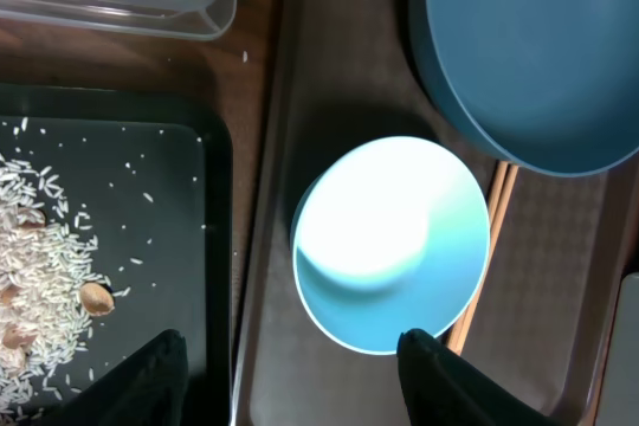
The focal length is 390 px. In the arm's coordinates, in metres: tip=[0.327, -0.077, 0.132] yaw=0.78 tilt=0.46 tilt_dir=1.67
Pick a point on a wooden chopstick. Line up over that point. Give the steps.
Wooden chopstick: pixel (498, 195)
Going straight down, the gripper lands at: (226, 261)
Error right in the image ≈ 0.196 m
Error up in the image ≈ 0.030 m
Image right, in the arm's axes = (cos(yaw), sin(yaw)) = (cos(0.78), sin(0.78)) = (0.711, 0.703)
Image up, in the arm's axes = (-sin(yaw), cos(yaw)) = (-0.703, 0.711)
Move = error right × image right + error up × image up = 0.196 × (0.711, 0.703) + 0.030 × (-0.703, 0.711) = (0.118, 0.159) m
Target = tip + move = (0.327, -0.077) + (0.118, 0.159) = (0.445, 0.082) m
Length of the move = √(0.118² + 0.159²) = 0.198 m
Already lined up (within 0.02 m)? 0.198 ≥ 0.02, so no
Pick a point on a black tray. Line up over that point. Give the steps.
Black tray: pixel (117, 118)
Going straight down, the gripper lands at: (226, 261)
Error right in the image ≈ -0.053 m
Error up in the image ≈ 0.072 m
Image right, in the arm's axes = (cos(yaw), sin(yaw)) = (cos(0.78), sin(0.78)) = (0.711, 0.703)
Image up, in the arm's axes = (-sin(yaw), cos(yaw)) = (-0.703, 0.711)
Move = error right × image right + error up × image up = -0.053 × (0.711, 0.703) + 0.072 × (-0.703, 0.711) = (-0.088, 0.014) m
Target = tip + move = (0.327, -0.077) + (-0.088, 0.014) = (0.239, -0.063) m
Length of the move = √((-0.088)² + 0.014²) = 0.089 m
Already lined up (within 0.02 m)? 0.089 ≥ 0.02, so no
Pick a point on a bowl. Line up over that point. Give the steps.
Bowl: pixel (391, 232)
Going straight down, the gripper lands at: (226, 261)
Error right in the image ≈ 0.112 m
Error up in the image ≈ 0.006 m
Image right, in the arm's axes = (cos(yaw), sin(yaw)) = (cos(0.78), sin(0.78)) = (0.711, 0.703)
Image up, in the arm's axes = (-sin(yaw), cos(yaw)) = (-0.703, 0.711)
Move = error right × image right + error up × image up = 0.112 × (0.711, 0.703) + 0.006 × (-0.703, 0.711) = (0.075, 0.083) m
Target = tip + move = (0.327, -0.077) + (0.075, 0.083) = (0.402, 0.006) m
Length of the move = √(0.075² + 0.083²) = 0.112 m
Already lined up (within 0.02 m)? 0.112 ≥ 0.02, so no
